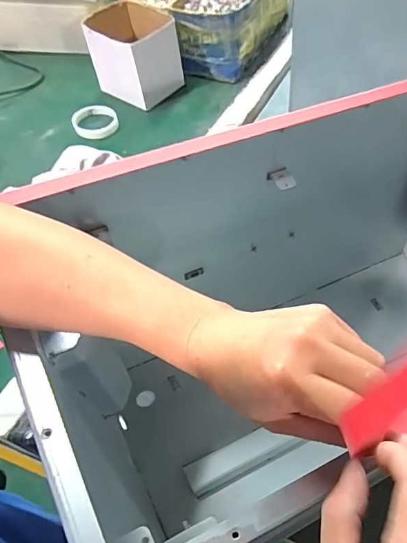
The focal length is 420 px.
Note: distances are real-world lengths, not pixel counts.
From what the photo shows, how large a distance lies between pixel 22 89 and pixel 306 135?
696mm

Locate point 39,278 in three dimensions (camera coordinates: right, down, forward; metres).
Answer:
(-0.080, 0.011, 0.250)

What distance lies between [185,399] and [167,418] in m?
0.04

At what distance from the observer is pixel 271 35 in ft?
3.98

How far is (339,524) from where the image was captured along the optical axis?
15.5 centimetres

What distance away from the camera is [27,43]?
1.15 metres

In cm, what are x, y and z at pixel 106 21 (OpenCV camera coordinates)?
(-15.9, -46.5, 104.1)

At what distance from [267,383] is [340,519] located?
69 mm

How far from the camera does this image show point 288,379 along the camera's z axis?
17.1cm

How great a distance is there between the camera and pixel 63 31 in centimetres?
112.5

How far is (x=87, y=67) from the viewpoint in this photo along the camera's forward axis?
1.16 metres

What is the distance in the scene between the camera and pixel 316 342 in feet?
0.60

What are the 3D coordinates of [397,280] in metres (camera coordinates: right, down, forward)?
(0.349, 0.024, 0.687)

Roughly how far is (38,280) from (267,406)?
0.463ft

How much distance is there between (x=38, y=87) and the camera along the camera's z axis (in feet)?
3.56

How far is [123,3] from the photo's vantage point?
1.01 meters
